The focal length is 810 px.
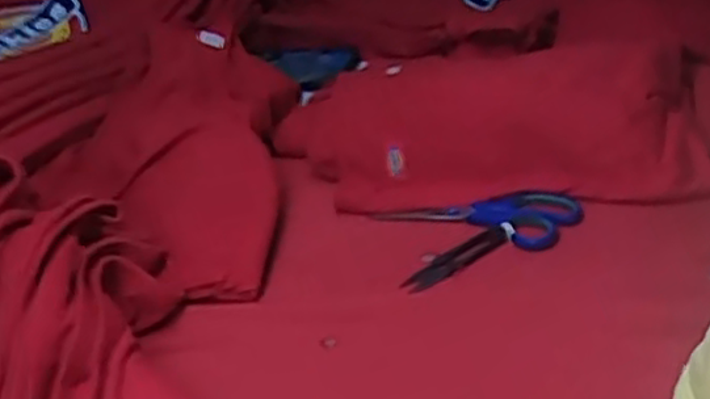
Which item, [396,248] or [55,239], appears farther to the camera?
[396,248]

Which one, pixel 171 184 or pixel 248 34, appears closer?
pixel 171 184

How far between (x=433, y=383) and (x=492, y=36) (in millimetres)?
499

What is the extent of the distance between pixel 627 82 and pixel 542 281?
0.22 meters

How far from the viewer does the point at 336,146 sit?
0.81 metres

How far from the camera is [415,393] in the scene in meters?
0.55

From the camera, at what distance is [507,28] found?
94.3cm

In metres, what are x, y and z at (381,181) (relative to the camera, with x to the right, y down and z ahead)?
(0.026, -0.016, 0.776)

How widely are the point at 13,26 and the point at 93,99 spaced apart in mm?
177

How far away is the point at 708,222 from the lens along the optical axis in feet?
2.11

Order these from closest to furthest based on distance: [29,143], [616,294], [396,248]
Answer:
[616,294] < [396,248] < [29,143]

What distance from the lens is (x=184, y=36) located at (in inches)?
36.77

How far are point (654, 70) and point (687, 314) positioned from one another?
0.29m

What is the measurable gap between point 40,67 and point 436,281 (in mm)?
467

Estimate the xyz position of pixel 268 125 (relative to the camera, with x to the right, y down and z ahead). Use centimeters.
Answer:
(-8.9, -7.7, 88.2)

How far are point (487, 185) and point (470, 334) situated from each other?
0.596 feet

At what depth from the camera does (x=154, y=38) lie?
93.5cm

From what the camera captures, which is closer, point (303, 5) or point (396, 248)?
point (396, 248)

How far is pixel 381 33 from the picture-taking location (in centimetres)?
103.5

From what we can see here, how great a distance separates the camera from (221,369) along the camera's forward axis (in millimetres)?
602

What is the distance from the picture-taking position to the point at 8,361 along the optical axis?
0.55 m

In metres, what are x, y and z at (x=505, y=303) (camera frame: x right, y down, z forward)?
(0.118, 0.081, 0.622)

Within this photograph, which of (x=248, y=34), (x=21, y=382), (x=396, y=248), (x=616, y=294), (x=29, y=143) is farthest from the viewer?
(x=248, y=34)
